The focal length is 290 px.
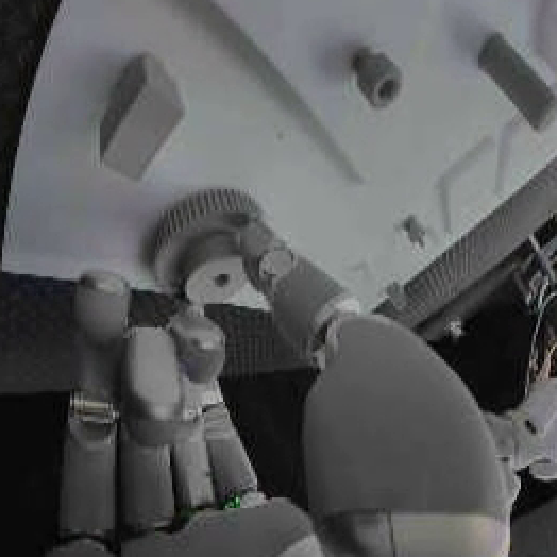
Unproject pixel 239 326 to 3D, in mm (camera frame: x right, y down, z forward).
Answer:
(-34, 33, 246)

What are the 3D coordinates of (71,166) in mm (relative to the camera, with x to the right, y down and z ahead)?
(-70, -34, 81)

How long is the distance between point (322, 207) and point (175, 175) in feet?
0.287

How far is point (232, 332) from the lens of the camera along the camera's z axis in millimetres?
249

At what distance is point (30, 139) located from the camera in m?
0.067

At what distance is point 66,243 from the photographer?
10.1 centimetres

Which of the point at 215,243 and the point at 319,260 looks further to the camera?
the point at 319,260

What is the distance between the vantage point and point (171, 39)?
71 mm

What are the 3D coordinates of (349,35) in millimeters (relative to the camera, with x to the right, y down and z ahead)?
(23, -63, 80)

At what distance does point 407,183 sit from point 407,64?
0.314 feet

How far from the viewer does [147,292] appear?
15.5 centimetres

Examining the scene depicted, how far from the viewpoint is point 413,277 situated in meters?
0.355

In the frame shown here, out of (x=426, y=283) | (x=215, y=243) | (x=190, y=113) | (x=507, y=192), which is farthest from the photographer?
(x=426, y=283)

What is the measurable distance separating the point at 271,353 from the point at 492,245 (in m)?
0.435

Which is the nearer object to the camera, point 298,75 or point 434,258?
point 298,75

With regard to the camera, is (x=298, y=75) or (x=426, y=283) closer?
(x=298, y=75)

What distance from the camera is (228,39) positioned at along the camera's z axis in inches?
3.09

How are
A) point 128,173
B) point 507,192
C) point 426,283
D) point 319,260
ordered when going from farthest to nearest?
point 426,283
point 507,192
point 319,260
point 128,173

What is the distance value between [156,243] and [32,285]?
2.61 inches

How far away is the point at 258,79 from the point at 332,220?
0.327ft

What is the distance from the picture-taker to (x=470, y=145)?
17.3 cm

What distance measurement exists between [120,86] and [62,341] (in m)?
0.138

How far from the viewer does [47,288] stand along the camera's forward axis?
0.376 ft
